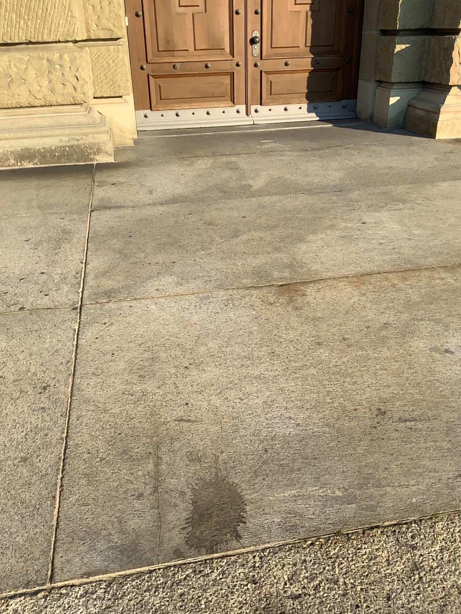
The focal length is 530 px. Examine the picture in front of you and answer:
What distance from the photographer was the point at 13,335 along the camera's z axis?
2.18 m

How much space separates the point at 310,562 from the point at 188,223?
2.38 m

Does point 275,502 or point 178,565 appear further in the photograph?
point 275,502

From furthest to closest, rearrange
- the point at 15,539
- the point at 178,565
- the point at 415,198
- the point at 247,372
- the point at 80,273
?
the point at 415,198 > the point at 80,273 > the point at 247,372 > the point at 15,539 > the point at 178,565

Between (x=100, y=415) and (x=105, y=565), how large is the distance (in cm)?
56

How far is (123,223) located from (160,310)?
1.18 metres

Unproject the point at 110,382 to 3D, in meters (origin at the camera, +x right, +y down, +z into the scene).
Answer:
(-0.42, 0.27, 1.88)

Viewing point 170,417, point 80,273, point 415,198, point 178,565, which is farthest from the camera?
point 415,198

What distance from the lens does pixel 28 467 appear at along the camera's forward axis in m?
1.53

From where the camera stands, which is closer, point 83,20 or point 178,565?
point 178,565

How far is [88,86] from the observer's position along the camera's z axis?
4624 mm

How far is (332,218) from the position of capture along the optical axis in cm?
335

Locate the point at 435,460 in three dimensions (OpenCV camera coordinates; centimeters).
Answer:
(59, 44, 153)

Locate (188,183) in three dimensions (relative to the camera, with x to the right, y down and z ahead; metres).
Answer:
(-0.33, -0.95, 4.06)

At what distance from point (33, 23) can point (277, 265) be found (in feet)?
10.7

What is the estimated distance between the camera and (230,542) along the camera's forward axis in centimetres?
130

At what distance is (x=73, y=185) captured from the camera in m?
4.08

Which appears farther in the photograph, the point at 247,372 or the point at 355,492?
the point at 247,372

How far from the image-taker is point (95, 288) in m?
2.55

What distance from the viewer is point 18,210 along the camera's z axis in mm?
3602

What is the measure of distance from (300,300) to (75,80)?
338 centimetres

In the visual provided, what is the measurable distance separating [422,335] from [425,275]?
1.95ft

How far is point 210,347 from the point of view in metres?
2.07
